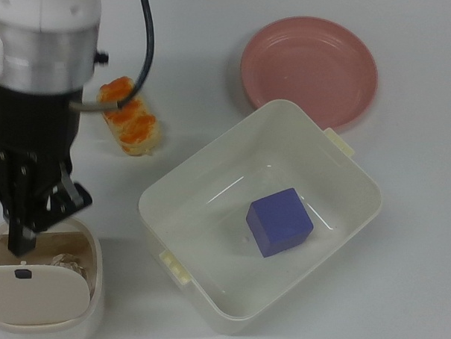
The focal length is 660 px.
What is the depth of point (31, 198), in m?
0.552
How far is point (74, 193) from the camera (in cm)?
52.5
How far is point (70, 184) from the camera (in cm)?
52.5
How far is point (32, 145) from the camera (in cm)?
49.4
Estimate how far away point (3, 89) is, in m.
0.482
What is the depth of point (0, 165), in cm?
53.8
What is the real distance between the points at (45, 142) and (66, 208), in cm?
5.6
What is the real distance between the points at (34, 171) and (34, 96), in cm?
6.9
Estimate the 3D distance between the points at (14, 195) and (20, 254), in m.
0.071
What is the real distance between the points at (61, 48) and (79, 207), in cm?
13.5
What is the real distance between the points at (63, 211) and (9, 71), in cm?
12.0
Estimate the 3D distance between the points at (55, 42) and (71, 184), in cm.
12.6
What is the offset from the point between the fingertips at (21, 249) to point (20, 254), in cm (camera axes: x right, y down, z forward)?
0.1, 0.3, -0.9
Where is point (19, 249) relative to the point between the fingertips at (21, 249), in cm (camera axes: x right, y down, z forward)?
0.2, -0.2, -1.4
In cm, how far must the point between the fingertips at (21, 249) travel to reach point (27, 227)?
4.1
